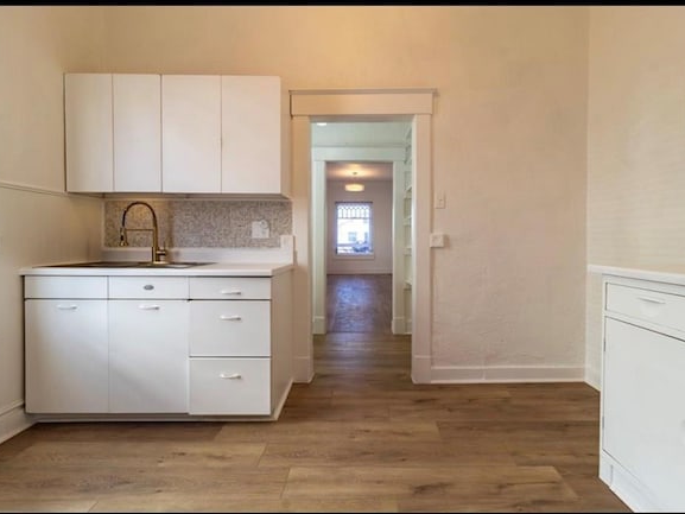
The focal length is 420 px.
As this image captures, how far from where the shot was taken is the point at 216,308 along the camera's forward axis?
2.25 meters

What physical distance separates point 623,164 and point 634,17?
0.84 m

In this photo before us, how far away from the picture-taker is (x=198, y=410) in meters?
2.27

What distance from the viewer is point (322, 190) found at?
15.2ft

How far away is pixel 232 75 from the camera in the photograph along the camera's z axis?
2828mm

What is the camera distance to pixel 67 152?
8.49ft

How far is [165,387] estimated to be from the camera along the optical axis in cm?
227

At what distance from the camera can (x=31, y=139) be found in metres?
2.32

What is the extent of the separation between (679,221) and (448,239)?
1284mm

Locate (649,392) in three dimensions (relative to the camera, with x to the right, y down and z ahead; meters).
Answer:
(1.07, 0.47, 1.42)

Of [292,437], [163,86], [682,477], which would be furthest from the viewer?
[163,86]

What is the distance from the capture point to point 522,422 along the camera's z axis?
7.45 ft

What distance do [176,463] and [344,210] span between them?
10.2 m

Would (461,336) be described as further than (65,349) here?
Yes

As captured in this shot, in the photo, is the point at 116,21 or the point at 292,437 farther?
the point at 116,21

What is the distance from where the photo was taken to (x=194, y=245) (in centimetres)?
296

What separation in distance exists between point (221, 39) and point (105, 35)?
2.59ft

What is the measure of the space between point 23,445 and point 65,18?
7.95ft

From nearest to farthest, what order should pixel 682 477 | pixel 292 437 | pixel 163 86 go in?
pixel 682 477
pixel 292 437
pixel 163 86

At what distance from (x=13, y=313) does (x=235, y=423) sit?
4.17 feet

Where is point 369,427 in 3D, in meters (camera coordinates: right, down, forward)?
(0.15, 0.91, 2.22)

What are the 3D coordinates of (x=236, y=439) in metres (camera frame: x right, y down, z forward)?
(-0.53, 0.92, 2.12)

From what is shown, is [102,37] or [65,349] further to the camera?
[102,37]
